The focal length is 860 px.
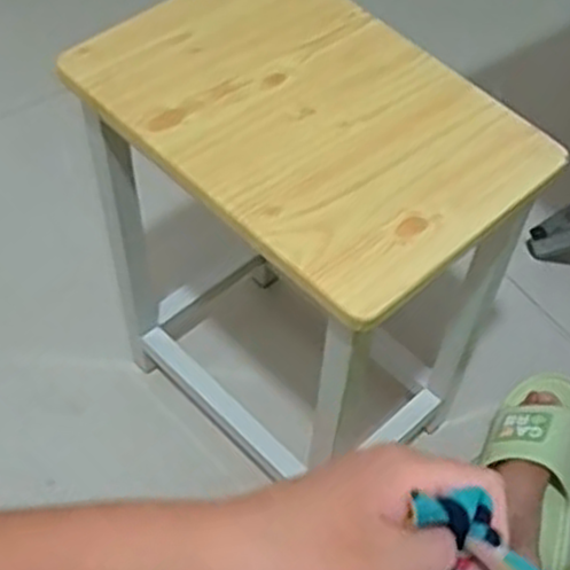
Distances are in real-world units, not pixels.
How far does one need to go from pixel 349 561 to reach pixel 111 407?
0.886 metres

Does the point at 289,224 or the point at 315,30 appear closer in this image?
the point at 289,224

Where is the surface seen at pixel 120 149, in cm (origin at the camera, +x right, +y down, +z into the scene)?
(-14.2, -11.7, 77.8)

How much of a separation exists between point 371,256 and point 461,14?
1370mm

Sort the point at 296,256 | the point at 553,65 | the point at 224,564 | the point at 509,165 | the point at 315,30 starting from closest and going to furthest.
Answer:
the point at 224,564 → the point at 296,256 → the point at 509,165 → the point at 315,30 → the point at 553,65

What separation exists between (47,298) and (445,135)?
702 millimetres

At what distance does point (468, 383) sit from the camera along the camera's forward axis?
104.0 centimetres

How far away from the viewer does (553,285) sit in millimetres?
1150

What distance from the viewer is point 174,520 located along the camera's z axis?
302 millimetres

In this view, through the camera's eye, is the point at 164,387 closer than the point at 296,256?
No

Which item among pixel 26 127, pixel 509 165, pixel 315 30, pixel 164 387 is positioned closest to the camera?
pixel 509 165

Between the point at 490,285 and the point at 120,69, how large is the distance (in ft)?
1.195

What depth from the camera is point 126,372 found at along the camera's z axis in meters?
1.158

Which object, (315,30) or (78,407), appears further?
(78,407)

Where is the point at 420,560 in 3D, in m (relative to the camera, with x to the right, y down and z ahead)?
(0.049, 0.100, 0.305)

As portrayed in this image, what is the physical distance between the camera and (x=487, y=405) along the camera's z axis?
3.360 feet

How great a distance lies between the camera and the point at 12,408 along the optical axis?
3.782ft

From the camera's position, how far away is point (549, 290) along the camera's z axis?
45.15 inches

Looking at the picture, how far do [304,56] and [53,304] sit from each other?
61.5cm

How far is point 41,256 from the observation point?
1.205m

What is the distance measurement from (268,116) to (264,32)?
103 mm

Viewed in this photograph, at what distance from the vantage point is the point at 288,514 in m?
0.303

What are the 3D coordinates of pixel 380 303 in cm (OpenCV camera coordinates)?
(6.3, 1.3, 56.8)
